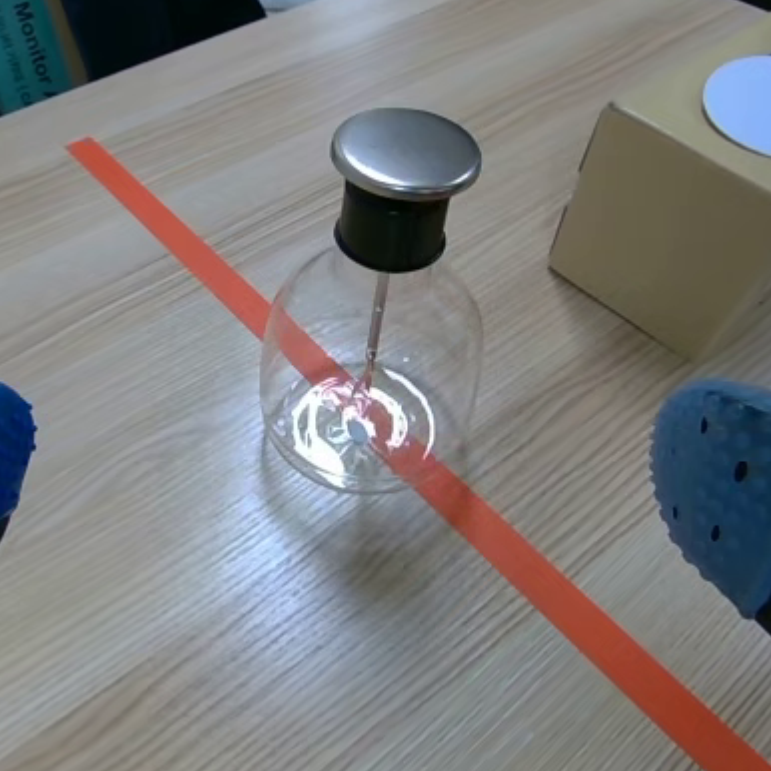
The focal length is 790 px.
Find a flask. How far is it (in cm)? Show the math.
Pixel: (380, 394)
Edges: (285, 287), (477, 314)
Size in pixels = sqrt((477 - 285)**2 + (314 - 287)**2) = 194 px
Real size ~ 7.7 cm
Depth = focal length * real size / size in pixels = 790 * 7.7 / 194 = 31.4 cm
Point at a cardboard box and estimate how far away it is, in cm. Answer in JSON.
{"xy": [686, 224], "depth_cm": 36.0}
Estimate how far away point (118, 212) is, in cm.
47.7
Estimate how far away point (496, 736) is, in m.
0.28
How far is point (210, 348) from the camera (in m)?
0.41
